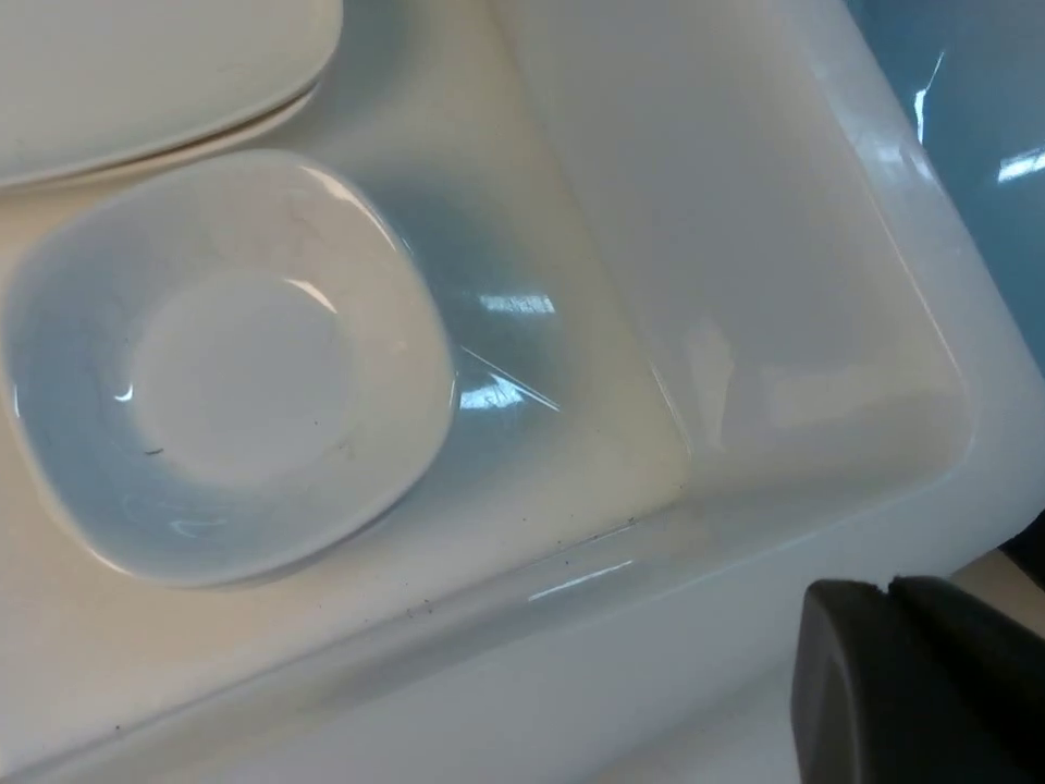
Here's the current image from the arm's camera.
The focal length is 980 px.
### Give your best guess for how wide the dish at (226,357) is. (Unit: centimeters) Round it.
roughly 12 centimeters

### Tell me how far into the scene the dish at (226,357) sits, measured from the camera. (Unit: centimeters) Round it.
roughly 32 centimeters

